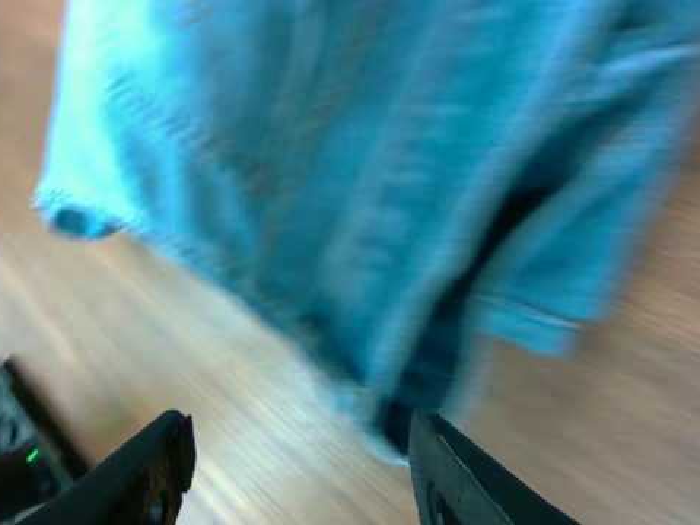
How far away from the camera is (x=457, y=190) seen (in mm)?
190

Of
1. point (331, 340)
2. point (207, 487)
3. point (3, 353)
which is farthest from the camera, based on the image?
point (3, 353)

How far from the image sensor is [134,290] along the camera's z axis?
1.144 ft

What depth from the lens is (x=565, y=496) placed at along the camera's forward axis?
0.652 ft

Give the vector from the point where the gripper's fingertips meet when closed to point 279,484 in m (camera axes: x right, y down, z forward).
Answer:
(-0.034, 0.103, 0.194)

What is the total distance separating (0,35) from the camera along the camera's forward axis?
0.42m

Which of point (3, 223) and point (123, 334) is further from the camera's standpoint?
point (3, 223)

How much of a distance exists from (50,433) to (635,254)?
51.0 cm

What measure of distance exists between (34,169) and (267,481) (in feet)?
1.17

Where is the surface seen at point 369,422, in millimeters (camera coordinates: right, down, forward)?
(9, 74, 222)

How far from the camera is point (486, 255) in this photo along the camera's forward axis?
7.54 inches

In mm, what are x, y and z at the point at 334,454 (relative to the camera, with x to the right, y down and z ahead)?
(-9, 106, 261)

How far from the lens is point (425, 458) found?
0.09 meters

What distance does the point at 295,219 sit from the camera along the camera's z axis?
0.722 feet

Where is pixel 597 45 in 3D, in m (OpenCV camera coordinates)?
(0.081, -0.071, 0.163)

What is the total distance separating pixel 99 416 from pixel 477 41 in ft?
1.37

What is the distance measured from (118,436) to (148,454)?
384mm

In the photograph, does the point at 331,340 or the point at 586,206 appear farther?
the point at 331,340

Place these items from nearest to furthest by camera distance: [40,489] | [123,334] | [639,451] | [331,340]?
[639,451], [331,340], [123,334], [40,489]

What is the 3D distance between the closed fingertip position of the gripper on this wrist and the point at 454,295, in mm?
120

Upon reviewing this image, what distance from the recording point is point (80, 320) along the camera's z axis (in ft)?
1.32

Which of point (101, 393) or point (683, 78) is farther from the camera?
point (101, 393)

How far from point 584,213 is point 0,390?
576mm

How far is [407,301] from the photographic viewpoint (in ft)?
0.67

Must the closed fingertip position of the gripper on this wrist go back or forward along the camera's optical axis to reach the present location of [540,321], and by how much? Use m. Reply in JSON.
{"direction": "forward", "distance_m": 0.090}

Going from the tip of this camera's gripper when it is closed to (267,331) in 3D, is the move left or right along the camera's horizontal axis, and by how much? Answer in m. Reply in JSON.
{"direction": "left", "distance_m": 0.039}

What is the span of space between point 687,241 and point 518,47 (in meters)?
0.09
